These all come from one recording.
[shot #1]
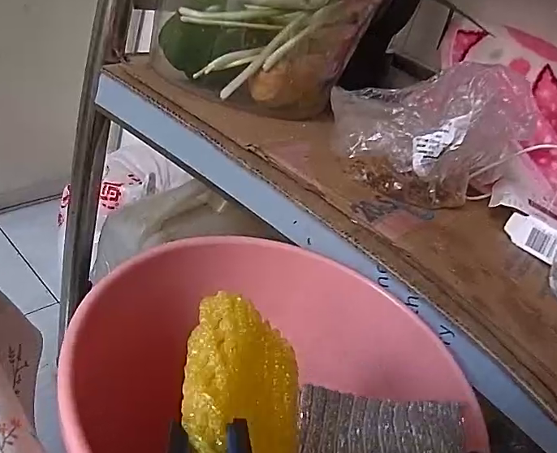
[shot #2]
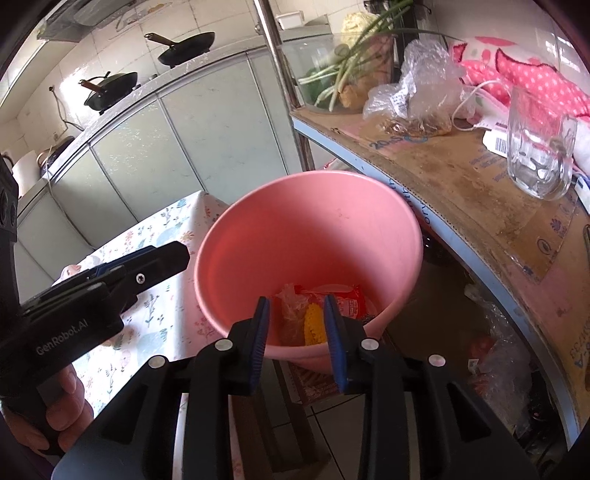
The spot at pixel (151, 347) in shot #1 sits 11 in from the camera.
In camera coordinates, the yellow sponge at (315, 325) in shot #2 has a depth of 13 in.
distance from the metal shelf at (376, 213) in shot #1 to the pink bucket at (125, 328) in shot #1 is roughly 7 in
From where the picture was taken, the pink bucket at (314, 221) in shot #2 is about 13 in away.
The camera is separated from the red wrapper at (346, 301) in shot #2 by 14 in.
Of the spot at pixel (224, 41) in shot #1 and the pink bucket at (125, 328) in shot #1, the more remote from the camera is the spot at pixel (224, 41) in shot #1.
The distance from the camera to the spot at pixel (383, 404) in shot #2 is 2 in.
